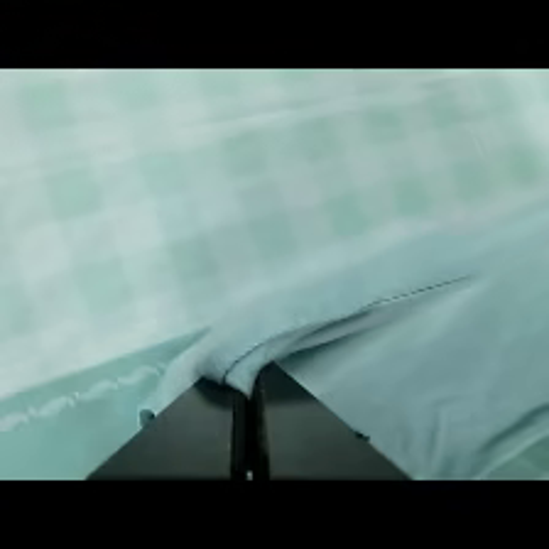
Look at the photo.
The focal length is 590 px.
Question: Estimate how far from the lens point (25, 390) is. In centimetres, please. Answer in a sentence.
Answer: The camera is separated from point (25, 390) by 43.8 cm.

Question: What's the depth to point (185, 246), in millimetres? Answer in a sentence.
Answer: Seen from the camera, point (185, 246) lies at a depth of 494 mm.

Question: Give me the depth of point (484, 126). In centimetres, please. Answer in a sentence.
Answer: From the lens, point (484, 126) is about 60.7 cm away.

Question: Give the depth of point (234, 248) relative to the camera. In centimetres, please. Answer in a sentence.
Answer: Point (234, 248) appears at a camera distance of 50.6 cm.

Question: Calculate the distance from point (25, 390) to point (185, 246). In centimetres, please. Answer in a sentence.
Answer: Point (25, 390) and point (185, 246) are 16.7 cm apart.

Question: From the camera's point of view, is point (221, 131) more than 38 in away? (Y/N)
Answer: N

